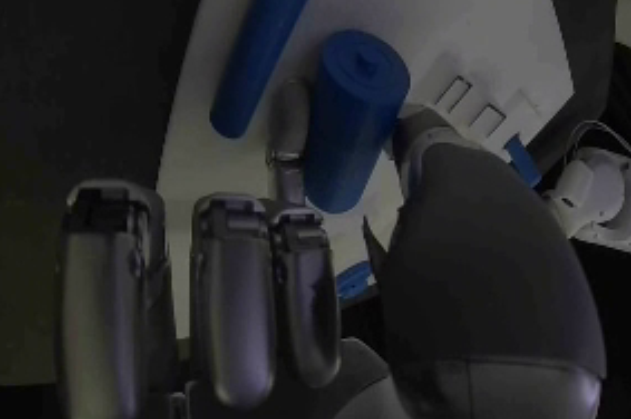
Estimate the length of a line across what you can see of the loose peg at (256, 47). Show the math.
Real size: about 1.4 cm
Endpoints: (235, 38), (278, 58)
Size in the image = sqrt((278 - 235)^2 + (58 - 38)^2) = 47 px
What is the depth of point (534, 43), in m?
0.18
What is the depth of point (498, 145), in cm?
26.5
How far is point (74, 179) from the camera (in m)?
0.10
